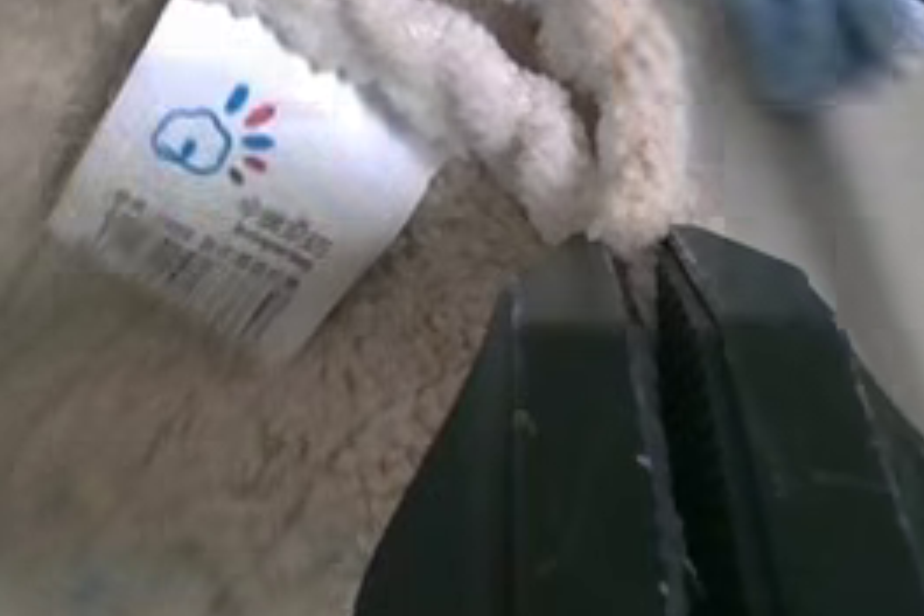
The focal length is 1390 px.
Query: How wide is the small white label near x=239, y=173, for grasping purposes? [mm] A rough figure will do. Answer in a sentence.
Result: The breadth of the small white label near x=239, y=173 is about 26 millimetres.
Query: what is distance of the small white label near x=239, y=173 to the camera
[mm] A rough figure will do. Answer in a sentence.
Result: The estimated depth of the small white label near x=239, y=173 from the camera is 119 millimetres.
